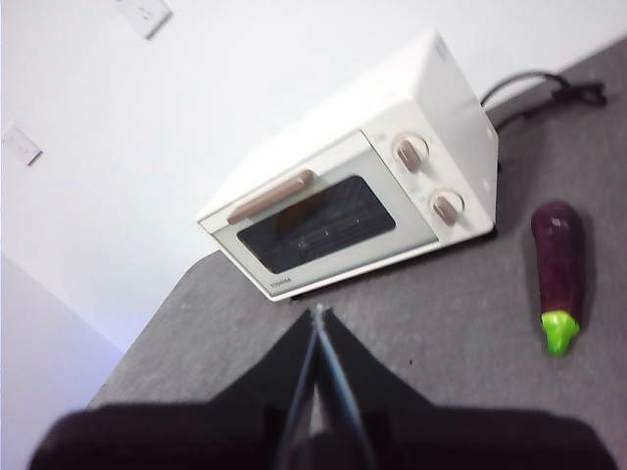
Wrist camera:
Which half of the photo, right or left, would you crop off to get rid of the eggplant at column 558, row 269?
right
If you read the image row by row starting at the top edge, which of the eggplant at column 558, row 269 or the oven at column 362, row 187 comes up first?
the oven
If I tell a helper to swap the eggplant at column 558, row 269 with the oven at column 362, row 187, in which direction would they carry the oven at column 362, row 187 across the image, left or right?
right
